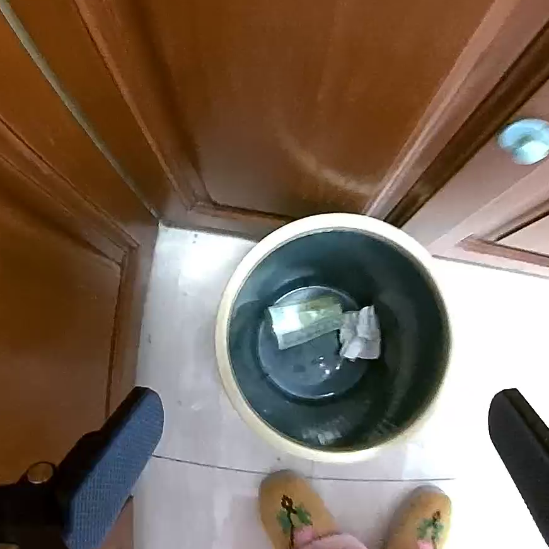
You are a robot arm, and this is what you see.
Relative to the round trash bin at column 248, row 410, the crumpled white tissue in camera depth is farther.
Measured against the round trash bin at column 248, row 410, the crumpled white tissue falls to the right in the image.
